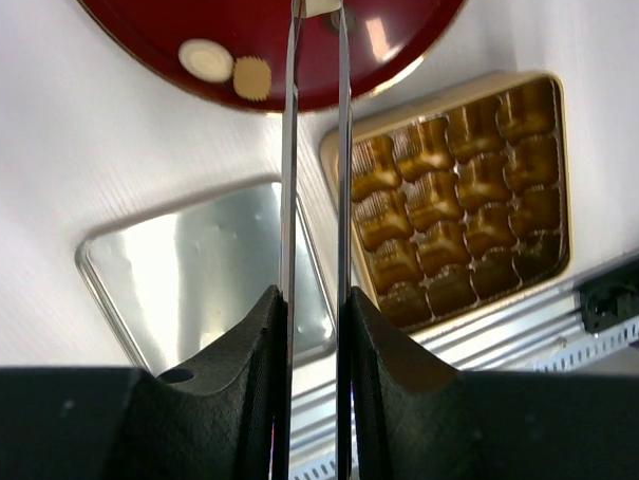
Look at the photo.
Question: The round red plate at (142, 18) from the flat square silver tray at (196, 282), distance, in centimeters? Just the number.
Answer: 20.5

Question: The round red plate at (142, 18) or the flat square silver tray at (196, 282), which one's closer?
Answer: round red plate

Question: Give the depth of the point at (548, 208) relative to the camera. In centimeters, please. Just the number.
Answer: 35.1

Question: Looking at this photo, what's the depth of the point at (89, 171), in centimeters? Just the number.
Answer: 31.3

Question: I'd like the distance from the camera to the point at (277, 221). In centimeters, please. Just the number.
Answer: 35.5

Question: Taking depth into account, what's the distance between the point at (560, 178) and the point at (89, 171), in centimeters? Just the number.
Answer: 36.9

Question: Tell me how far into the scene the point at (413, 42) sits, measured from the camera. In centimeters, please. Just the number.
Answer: 31.3

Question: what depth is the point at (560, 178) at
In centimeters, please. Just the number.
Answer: 33.1

